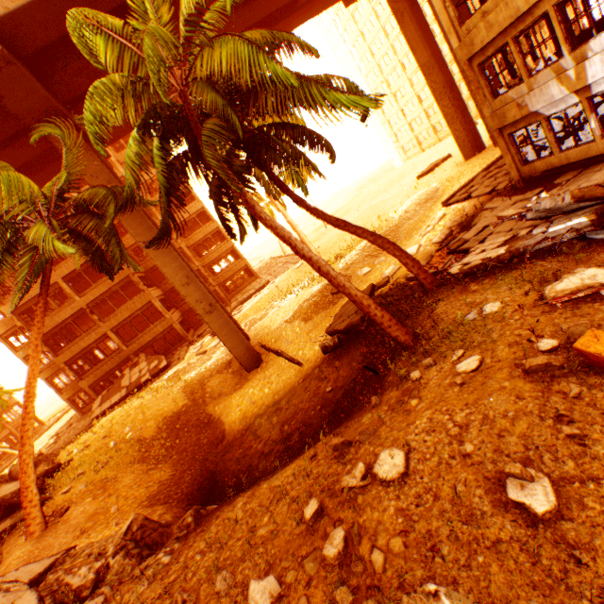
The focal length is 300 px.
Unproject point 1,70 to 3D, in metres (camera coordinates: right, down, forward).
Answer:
(-11.52, -8.88, 11.57)

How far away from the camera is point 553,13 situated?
9.39m

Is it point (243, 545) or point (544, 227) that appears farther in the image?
point (544, 227)

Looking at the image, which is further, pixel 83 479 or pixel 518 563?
pixel 83 479

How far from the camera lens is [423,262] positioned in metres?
15.2

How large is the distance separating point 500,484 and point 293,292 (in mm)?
21345

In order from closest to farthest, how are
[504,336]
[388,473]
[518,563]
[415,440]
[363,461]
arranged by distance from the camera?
[518,563]
[388,473]
[415,440]
[363,461]
[504,336]

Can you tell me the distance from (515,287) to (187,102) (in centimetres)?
1003

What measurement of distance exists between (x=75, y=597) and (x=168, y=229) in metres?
9.49

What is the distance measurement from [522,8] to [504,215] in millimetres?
6497

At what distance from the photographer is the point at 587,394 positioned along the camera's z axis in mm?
3896

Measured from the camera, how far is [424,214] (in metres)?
22.6

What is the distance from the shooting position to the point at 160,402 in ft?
59.2

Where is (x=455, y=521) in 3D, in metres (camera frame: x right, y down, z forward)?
(1.61, 2.31, 3.18)

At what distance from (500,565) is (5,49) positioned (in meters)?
19.6

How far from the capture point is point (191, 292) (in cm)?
1700

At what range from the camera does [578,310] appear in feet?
17.2

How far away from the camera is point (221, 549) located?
5.15 metres

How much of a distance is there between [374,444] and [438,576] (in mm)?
2222

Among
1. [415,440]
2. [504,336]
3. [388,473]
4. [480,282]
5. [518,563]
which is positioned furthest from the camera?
[480,282]

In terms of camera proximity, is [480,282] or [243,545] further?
[480,282]

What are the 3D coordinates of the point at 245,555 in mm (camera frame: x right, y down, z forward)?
(-803, 3622, 4316)

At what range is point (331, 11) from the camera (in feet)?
190
